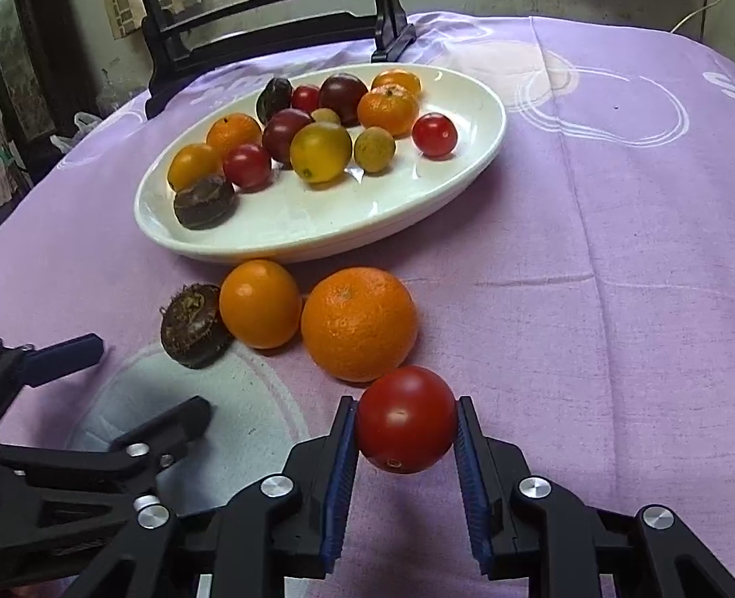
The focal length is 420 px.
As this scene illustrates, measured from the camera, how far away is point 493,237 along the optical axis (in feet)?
0.68

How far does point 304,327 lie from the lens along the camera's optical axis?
163 millimetres

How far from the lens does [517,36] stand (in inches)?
15.14

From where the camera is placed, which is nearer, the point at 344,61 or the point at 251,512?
the point at 251,512

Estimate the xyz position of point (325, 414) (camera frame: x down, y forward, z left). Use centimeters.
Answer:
(4.6, 16.3, 1.8)

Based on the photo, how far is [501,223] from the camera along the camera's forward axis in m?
0.21

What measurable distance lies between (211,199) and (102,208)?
0.18 metres

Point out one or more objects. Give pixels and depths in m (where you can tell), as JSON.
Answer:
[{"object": "plate", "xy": [338, 222]}, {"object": "red tomato", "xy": [405, 417], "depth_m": 0.106}]

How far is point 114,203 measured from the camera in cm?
33.1

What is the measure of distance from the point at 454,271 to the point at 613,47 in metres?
0.38

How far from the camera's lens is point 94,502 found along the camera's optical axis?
0.10 meters

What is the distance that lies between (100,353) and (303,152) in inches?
6.70

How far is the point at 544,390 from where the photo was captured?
0.15m

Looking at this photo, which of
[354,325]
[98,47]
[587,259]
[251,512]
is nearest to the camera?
[251,512]

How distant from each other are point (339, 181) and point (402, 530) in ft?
0.67

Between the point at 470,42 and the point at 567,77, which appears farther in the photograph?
the point at 470,42

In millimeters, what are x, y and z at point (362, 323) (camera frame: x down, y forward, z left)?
(9, 148, 2)

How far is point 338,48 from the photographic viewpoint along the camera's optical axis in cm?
46.7
